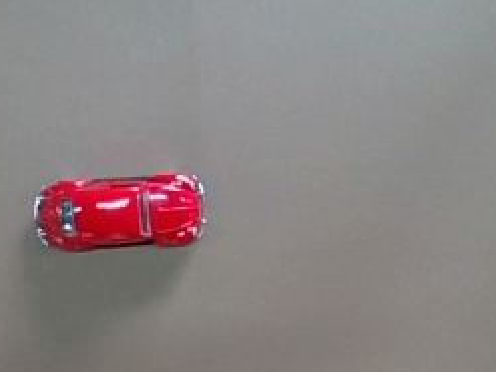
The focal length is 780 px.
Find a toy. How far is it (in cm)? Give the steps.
Location: (111, 212)
Edges: (34, 216), (203, 208)
Size in pixels = √((203 − 34)² + (216 − 208)²) = 169 px
True size ≈ 11.0 cm
Depth = focal length × true size ÷ size in pixels = 780 × 11.0 ÷ 169 = 50.8 cm
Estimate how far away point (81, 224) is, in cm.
49.6
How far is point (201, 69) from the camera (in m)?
0.517
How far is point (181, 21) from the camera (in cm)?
51.1
